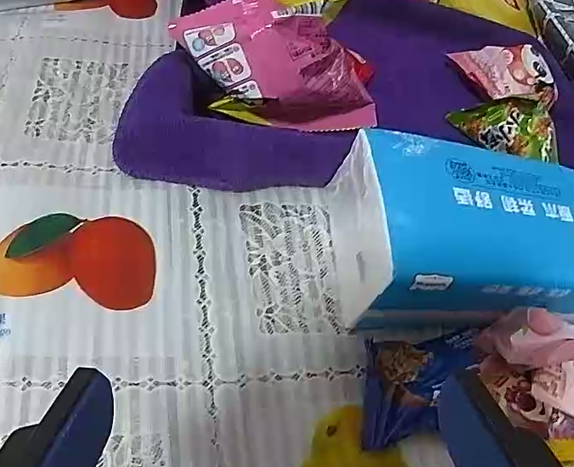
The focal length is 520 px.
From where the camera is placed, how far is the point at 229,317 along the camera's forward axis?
0.237 metres

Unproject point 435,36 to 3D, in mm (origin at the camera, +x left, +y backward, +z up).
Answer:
(-132, -429, 176)

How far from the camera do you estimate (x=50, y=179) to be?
0.838ft

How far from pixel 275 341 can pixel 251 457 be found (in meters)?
0.056

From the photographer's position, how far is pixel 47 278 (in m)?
0.224

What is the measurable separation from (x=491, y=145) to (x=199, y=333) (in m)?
0.241

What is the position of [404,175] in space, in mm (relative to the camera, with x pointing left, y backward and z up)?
(-54, -234, 27)

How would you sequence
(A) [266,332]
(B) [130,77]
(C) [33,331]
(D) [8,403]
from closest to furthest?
1. (D) [8,403]
2. (C) [33,331]
3. (A) [266,332]
4. (B) [130,77]

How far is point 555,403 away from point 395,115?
0.718 feet

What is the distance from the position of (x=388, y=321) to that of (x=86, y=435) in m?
0.173

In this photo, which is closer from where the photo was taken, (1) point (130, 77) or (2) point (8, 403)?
(2) point (8, 403)

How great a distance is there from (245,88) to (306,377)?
6.15 inches

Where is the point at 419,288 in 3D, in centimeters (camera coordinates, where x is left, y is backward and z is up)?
(-5.6, -21.5, -2.3)

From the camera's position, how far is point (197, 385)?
0.215 m

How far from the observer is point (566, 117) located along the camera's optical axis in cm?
38.7

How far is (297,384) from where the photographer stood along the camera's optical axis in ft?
0.742

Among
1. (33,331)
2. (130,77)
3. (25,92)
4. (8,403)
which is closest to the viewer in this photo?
(8,403)

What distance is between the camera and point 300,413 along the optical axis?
8.59 inches

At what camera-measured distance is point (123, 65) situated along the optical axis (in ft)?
1.061

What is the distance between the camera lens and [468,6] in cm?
44.1

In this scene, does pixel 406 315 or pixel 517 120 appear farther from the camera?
pixel 517 120

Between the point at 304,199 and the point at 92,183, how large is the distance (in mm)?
116

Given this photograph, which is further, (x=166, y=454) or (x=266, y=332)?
(x=266, y=332)
